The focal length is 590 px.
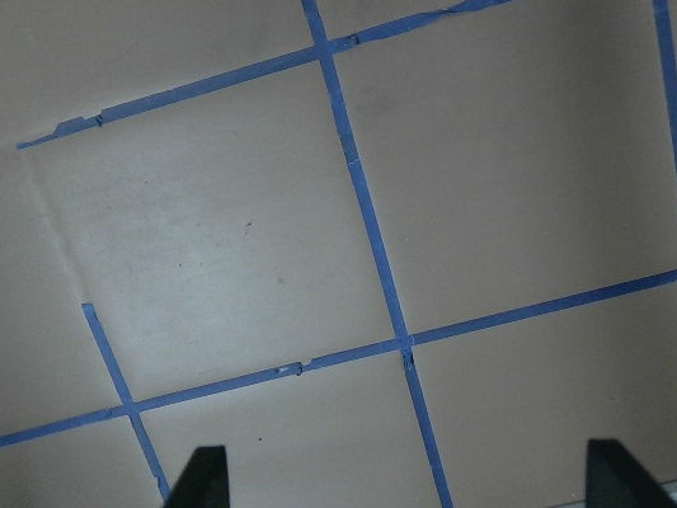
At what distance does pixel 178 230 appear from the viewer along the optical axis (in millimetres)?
480

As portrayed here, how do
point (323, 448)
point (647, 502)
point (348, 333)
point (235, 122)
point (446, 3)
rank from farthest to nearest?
point (323, 448)
point (348, 333)
point (235, 122)
point (446, 3)
point (647, 502)

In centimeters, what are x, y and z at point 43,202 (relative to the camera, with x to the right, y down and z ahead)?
(-23.6, -4.1, 48.1)

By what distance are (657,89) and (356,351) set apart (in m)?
0.308

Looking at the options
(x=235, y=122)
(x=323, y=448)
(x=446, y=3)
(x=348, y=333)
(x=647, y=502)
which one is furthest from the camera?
(x=323, y=448)

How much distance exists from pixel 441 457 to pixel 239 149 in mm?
318

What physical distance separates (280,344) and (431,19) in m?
0.284

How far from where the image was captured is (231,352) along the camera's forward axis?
20.00 inches

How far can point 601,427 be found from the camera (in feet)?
1.655

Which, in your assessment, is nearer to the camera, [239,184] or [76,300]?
[239,184]

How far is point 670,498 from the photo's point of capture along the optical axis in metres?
0.115

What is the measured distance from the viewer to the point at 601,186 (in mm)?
446

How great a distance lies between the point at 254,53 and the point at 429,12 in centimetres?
13.1

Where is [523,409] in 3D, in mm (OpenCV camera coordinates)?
(159, 134, 505)

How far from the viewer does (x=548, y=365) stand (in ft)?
1.612

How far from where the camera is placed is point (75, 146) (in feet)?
1.528

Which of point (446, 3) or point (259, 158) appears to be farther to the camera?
point (259, 158)

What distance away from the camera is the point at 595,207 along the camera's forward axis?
0.451 metres

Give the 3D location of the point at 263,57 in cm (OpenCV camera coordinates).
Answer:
(-5.5, -14.5, 43.7)

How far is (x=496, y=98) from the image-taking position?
433 mm

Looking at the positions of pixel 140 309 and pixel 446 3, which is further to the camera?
pixel 140 309

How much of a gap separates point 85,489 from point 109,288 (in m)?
0.204

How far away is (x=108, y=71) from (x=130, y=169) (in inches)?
2.92
